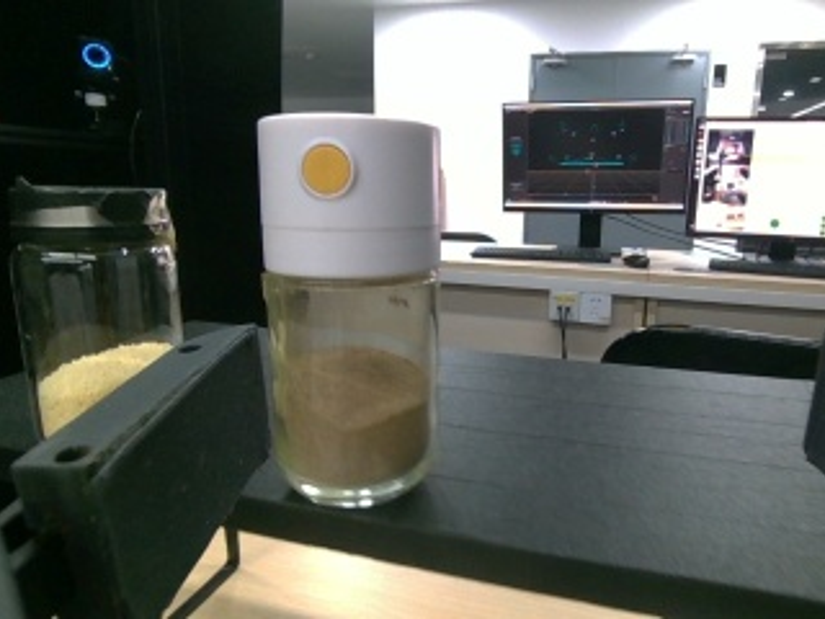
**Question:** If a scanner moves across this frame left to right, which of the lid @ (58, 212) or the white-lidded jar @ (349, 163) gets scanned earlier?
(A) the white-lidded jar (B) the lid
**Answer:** B

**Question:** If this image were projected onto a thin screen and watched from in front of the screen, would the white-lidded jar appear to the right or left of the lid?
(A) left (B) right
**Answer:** B

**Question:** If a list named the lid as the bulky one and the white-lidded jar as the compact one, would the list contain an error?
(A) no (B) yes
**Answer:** B

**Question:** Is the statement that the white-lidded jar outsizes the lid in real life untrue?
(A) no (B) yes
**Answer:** A

